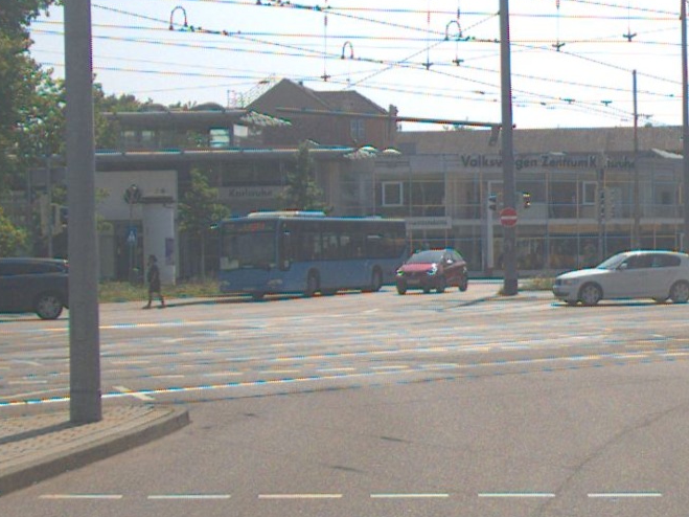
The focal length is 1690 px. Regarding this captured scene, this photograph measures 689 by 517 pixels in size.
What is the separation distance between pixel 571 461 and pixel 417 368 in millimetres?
8961

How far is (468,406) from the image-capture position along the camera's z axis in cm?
1701

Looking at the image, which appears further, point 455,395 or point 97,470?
point 455,395

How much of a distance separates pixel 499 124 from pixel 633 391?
37.8 metres

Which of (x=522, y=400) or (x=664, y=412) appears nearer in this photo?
(x=664, y=412)

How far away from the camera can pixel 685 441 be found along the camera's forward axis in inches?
549

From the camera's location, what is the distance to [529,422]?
51.0 ft

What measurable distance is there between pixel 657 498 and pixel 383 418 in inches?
216

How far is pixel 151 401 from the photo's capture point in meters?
18.1

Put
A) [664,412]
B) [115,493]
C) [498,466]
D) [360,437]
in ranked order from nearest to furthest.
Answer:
[115,493], [498,466], [360,437], [664,412]

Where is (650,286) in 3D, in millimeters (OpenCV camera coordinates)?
(8368, 737, 45881)

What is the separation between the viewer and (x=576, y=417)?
618 inches

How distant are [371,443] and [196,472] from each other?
6.60 feet

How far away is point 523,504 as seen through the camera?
34.3ft

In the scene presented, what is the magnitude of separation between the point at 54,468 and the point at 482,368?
9.95 meters

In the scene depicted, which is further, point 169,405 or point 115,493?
point 169,405

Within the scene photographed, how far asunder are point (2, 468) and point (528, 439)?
4529mm

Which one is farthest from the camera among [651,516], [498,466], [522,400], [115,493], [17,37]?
[17,37]

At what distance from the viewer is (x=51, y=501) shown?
35.9 ft

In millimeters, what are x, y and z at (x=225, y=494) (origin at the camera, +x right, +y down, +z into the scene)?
(-756, 1454, 11190)

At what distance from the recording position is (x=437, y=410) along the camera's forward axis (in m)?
16.5

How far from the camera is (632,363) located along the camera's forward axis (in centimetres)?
2181

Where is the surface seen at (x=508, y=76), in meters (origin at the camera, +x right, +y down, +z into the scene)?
(5.36, -5.67, 55.36)
